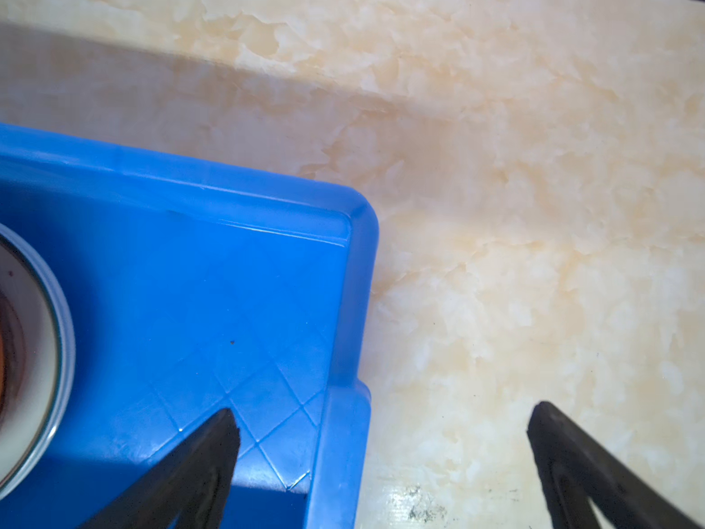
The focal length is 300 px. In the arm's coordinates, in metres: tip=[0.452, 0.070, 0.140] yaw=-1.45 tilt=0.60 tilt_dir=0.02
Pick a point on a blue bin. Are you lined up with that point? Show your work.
Blue bin: at (211, 264)
Going straight down, the gripper lands at: (368, 347)
Offset right in the image ≈ -0.110 m
Offset up in the image ≈ 0.055 m
Image right, in the arm's axes = (cos(yaw), sin(yaw)) = (cos(-1.45), sin(-1.45)) = (0.121, -0.993)
Image up, in the arm's axes = (-sin(yaw), cos(yaw)) = (0.993, 0.121)
Move = offset right × image right + offset up × image up = -0.110 × (0.121, -0.993) + 0.055 × (0.993, 0.121) = (0.041, 0.116) m
Goal = tip + move = (0.452, 0.070) + (0.041, 0.116) = (0.493, 0.186) m
Distance to move = √(0.041² + 0.116²) = 0.123 m
Lined up (within 0.02 m)? 0.123 ≥ 0.02, so no
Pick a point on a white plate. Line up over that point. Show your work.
White plate: at (34, 401)
Going straight down, the gripper lands at: (368, 347)
Offset right in the image ≈ -0.191 m
Offset up in the image ≈ -0.021 m
Image right, in the arm's axes = (cos(yaw), sin(yaw)) = (cos(-1.45), sin(-1.45)) = (0.121, -0.993)
Image up, in the arm's axes = (-sin(yaw), cos(yaw)) = (0.993, 0.121)
Move = offset right × image right + offset up × image up = -0.191 × (0.121, -0.993) + (-0.021) × (0.993, 0.121) = (-0.044, 0.187) m
Goal = tip + move = (0.452, 0.070) + (-0.044, 0.187) = (0.408, 0.257) m
Distance to move = √((-0.044)² + 0.187²) = 0.192 m
Lined up before the move (within 0.02 m)? 0.192 ≥ 0.02, so no
